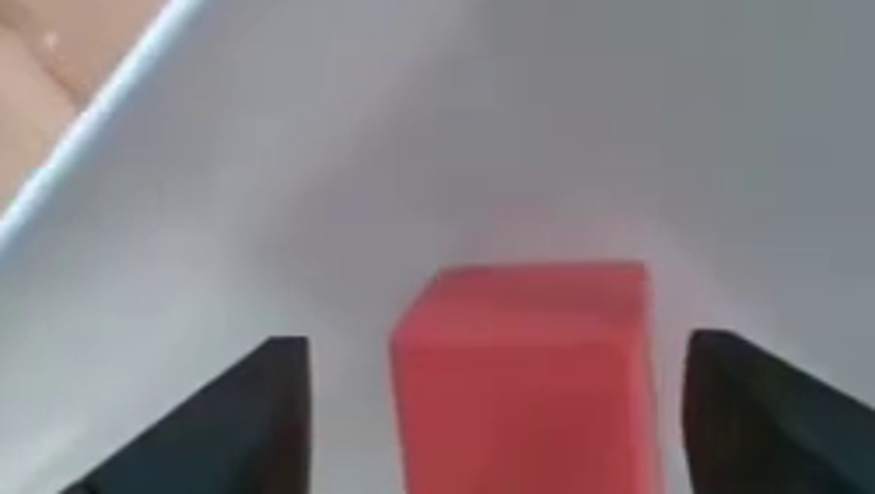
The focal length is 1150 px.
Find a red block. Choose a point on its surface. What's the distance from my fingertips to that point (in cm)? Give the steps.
Where the fingertips would meet: at (518, 378), depth ≈ 10.9 cm
Red block: at (516, 345), depth ≈ 11.9 cm
Forward = object depth - fingertip depth = 11.9 - 10.9 = 1.0 cm
Right of the fingertips ≈ 0.1 cm
Down from the fingertips ≈ -0.2 cm
Total distance = √(forward² + right² + down²) = √(1.0² + 0.1² + (-0.2)²) = 1.0 cm
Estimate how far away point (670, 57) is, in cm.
15.2
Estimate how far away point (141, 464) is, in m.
0.077
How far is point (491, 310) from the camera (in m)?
0.133
